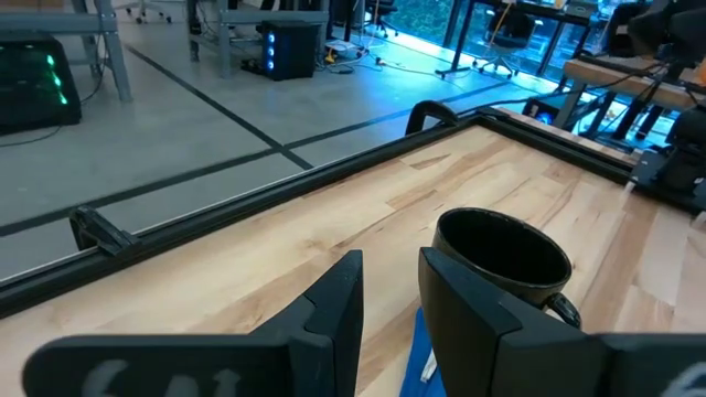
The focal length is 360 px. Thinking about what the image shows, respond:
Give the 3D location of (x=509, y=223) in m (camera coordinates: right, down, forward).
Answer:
(0.145, 0.020, 0.339)

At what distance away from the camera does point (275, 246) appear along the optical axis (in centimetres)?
38.7

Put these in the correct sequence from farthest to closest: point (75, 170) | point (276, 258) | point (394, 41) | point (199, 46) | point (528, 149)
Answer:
point (394, 41), point (199, 46), point (75, 170), point (528, 149), point (276, 258)

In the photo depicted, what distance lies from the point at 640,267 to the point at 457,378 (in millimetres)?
511

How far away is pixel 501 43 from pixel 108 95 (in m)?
4.402

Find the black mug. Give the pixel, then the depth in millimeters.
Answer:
(503, 259), 348 millimeters

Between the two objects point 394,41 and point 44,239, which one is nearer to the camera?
point 44,239

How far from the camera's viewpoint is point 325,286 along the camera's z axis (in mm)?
78

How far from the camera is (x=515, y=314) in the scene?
0.064 metres

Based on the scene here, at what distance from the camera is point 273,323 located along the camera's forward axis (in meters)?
0.063

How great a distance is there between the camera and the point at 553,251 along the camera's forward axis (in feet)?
1.000

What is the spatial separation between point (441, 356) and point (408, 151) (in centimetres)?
56.7

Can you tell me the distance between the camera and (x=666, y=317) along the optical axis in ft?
1.270

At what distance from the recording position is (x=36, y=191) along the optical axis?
1689 millimetres

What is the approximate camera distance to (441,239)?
28.7 centimetres

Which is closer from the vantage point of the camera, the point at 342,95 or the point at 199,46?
the point at 342,95

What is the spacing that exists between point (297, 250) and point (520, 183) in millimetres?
407

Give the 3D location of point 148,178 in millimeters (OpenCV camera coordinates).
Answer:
(-1117, -129, 1902)
